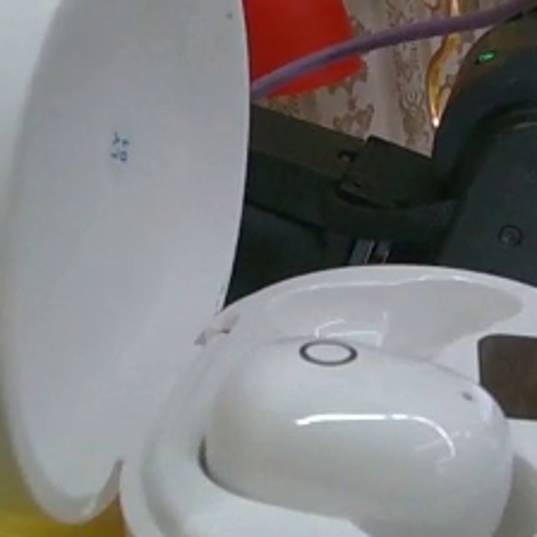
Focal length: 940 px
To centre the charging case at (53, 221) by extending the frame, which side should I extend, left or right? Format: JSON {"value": "left"}
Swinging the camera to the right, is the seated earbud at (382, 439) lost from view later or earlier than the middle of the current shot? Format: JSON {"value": "later"}
